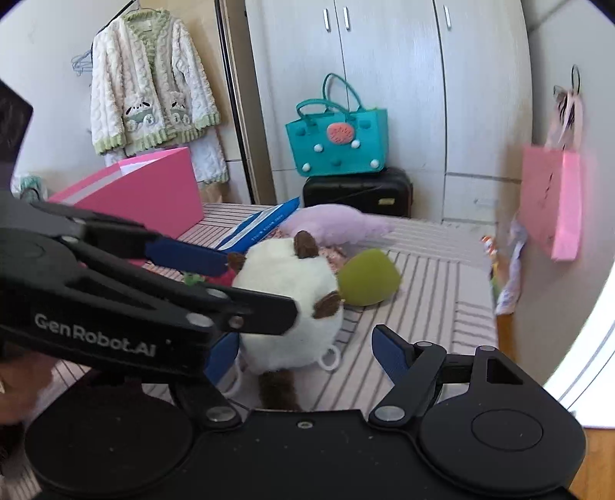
Input: For this image, determine the depth of the point at <339, 426>.
Output: It's roughly 2.1 inches from the lens.
Input: What depth would a depth sensor at the camera report for the point at <474, 290>?
Output: Approximately 8.5 inches.
Input: Along the camera's optical axis, how much farther is the point at <340, 383> than the point at <234, 322>?
Output: The point at <340, 383> is 2.5 inches farther back.
Input: closer to camera: the point at <332, 165> or the point at <355, 360>?
Output: Pretty sure it's the point at <355, 360>.
Input: What depth would a depth sensor at the camera report for the point at <182, 69>?
Output: The camera is 36.6 inches from the point at <182, 69>.
Input: How far from the point at <339, 426> is the point at <332, 165>?
Output: 36.0 inches
